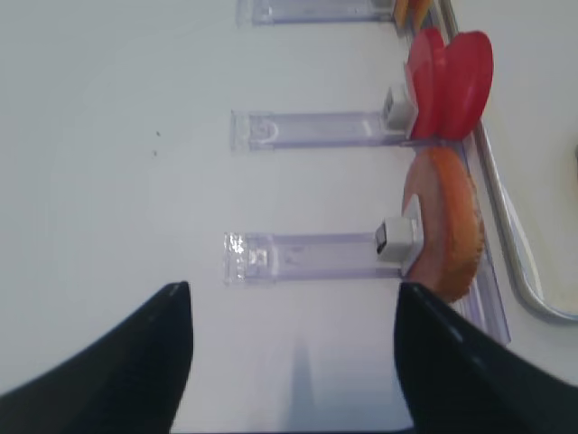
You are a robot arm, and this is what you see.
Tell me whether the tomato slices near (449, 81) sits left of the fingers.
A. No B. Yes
A.
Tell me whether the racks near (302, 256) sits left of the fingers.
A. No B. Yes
A.
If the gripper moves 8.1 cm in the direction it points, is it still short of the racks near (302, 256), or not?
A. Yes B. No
A.
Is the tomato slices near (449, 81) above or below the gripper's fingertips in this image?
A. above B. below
A.
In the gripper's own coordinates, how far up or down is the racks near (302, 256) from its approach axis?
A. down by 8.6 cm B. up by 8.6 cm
A.
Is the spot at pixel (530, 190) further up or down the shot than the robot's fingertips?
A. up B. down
A.
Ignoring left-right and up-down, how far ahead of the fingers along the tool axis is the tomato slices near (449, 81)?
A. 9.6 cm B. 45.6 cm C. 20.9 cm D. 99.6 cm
C.
